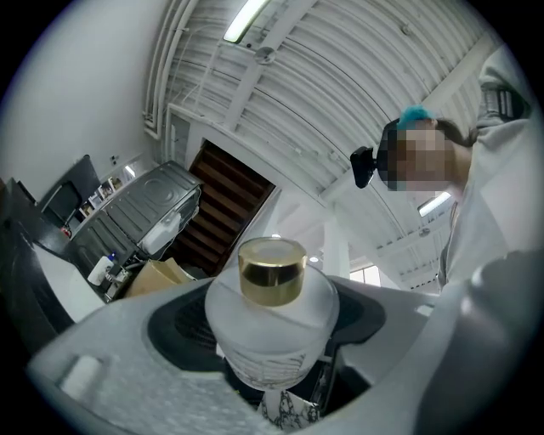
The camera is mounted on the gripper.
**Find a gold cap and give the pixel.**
<272, 270>

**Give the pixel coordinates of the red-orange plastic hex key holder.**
no red-orange plastic hex key holder visible

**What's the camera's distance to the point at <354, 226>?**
7.2 feet

